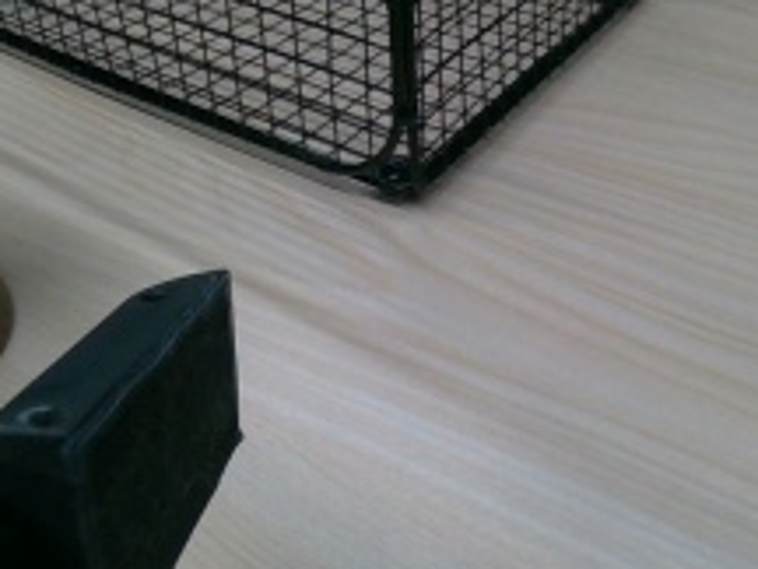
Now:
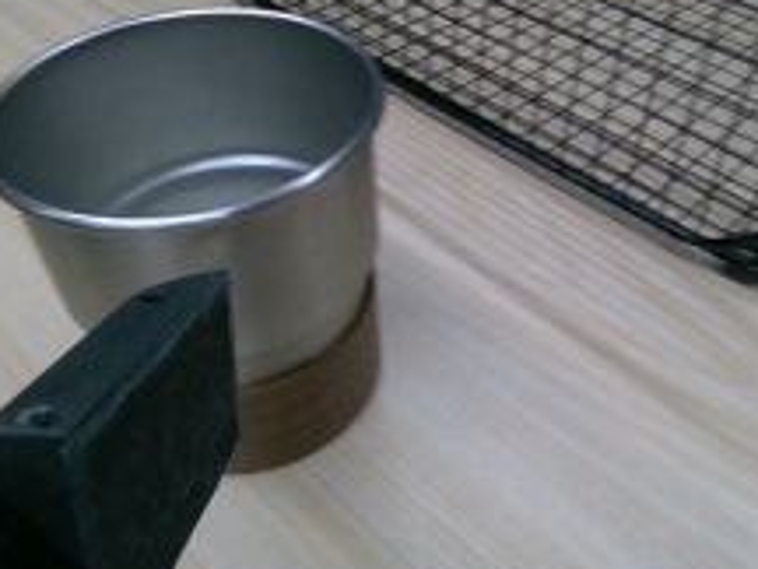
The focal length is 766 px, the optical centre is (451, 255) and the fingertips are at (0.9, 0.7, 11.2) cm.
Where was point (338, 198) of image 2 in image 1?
out of view
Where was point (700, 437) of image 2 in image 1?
[336, 345]
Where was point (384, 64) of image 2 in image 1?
[52, 50]
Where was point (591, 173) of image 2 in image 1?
[250, 124]
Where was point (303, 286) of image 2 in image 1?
out of view
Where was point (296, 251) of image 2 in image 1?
out of view
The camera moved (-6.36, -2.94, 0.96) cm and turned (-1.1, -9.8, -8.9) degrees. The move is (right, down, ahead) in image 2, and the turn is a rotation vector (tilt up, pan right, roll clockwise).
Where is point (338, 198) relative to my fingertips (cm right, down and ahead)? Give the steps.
Match in image 1: out of view, so can't triangulate
Depth by eye ≈ 14.3 cm
Right of the camera = (x - centre x) * depth / focal length = (338 - 451) * 14.3 / 766 = -2.1 cm
Down from the camera = (y - centre y) * depth / focal length = (198 - 255) * 14.3 / 766 = -1.1 cm
Offset = (right, down, depth) - fingertips = (-2.1, -1.1, 14.3) - (0.9, 0.7, 11.2) = (-3.0, -1.8, 3.1) cm
If I closed now, would that point be between the fingertips? no
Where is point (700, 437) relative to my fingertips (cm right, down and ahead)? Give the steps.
Match in image 1: (336, 345)
Lens distortion: small
Corrected for the turn = (336, 345) rotated by (1.1, 9.8, 8.9) degrees = (456, 321)
Parallax in x = 456 - 700 = -244 px
Pixels from centre = 456 - 451 = 5 px
Depth = (focal length * move right - pixels from centre * move ahead) / parallax = (766 * (-6.36) - 5 * 0.96) / (-244) = (-4871.76 - 4.8) / (-244) = -4876.56 / (-244) = 20.0 cm
Right of the camera = (x - centre x) * depth / focal length = (700 - 451) * 20.0 / 766 = 6.5 cm
Down from the camera = (y - centre y) * depth / focal length = (437 - 255) * 20.0 / 766 = 4.8 cm
Offset = (right, down, depth) - fingertips = (6.5, 4.8, 20.0) - (0.9, 0.7, 11.2) = (5.6, 4.1, 8.8) cm
If I closed now, would that point be between the fingertips? no
